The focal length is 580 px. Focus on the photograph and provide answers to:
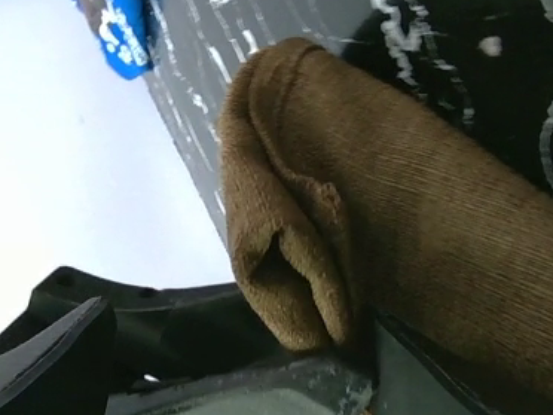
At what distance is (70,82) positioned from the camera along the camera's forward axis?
0.69m

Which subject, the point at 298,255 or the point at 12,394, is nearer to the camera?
the point at 12,394

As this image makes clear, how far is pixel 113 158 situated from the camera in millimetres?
699

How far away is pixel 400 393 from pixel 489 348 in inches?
0.94

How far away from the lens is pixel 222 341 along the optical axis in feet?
0.61

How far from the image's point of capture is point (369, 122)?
0.15 m

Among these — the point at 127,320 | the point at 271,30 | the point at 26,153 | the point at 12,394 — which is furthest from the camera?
the point at 26,153

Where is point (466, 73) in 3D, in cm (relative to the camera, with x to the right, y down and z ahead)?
(4.4, -3.1, 14.0)

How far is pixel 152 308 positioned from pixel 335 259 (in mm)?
78

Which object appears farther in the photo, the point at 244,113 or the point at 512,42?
the point at 244,113

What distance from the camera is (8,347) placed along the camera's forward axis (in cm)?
18.1

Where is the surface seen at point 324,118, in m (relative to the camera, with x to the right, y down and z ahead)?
(0.012, -0.023, 0.155)

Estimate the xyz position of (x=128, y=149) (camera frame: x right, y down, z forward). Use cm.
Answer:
(-18.0, -7.0, 70.3)

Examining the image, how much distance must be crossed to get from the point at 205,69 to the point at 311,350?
0.27 m

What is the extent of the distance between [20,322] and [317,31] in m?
0.14

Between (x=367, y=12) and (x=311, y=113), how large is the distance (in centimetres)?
3.5

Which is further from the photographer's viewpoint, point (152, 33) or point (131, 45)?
point (131, 45)

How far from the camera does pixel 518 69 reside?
0.12m

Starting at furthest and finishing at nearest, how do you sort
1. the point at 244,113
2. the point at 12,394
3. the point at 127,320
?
the point at 127,320, the point at 244,113, the point at 12,394

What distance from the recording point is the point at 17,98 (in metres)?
0.68

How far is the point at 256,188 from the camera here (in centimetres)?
14.2

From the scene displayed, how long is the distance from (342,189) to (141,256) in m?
0.58

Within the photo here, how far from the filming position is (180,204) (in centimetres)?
71.1
